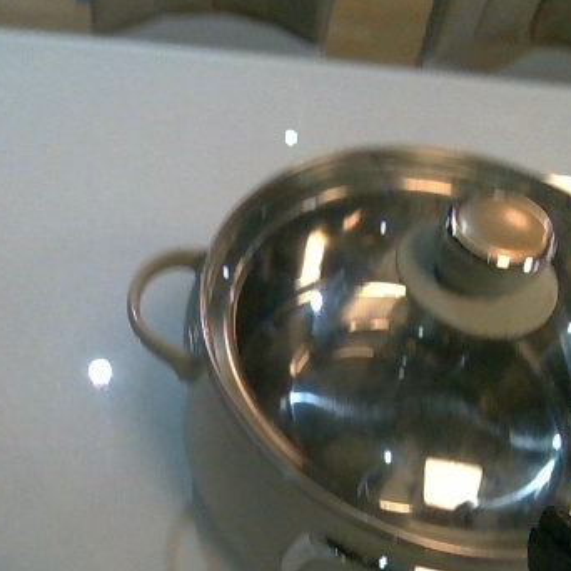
If this photo were cropped to just its right half, would most of the lid knob at pixel <490, 257> survive the crop? Yes
Coming at the lid knob at pixel <490, 257> from the side opposite the gripper: is that from the right or left in the image? Right
